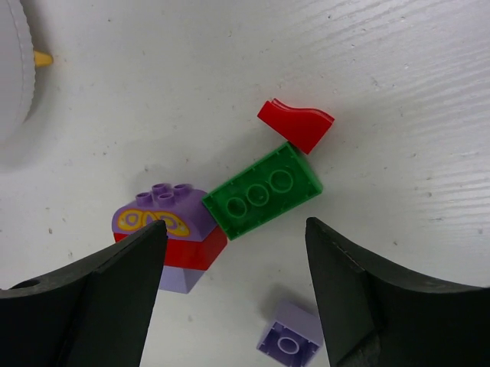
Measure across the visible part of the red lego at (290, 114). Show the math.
True size ≈ 3.1 cm
Opposite edges: (272, 101), (321, 137)
Size in the image = √((321 - 272)² + (137 - 101)²) = 61 px
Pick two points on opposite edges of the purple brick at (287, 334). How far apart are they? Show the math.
True size ≈ 3.1 cm
Opposite edges: (269, 325), (317, 349)
Size in the image = √((317 - 269)² + (349 - 325)²) = 54 px
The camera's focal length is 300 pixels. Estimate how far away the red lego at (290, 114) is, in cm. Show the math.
Depth = focal length × true size / size in the image = 300 × 3.1 / 61 = 15.2 cm
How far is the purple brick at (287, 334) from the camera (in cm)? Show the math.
Depth = focal length × true size / size in the image = 300 × 3.1 / 54 = 17.2 cm
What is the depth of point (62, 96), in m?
0.205
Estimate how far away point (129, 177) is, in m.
0.209
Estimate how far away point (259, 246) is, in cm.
19.2
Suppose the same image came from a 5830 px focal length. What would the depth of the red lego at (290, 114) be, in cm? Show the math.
Depth = focal length × true size / size in the image = 5830 × 3.1 / 61 = 296.3 cm
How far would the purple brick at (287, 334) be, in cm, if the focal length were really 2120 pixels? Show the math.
Depth = focal length × true size / size in the image = 2120 × 3.1 / 54 = 121.7 cm
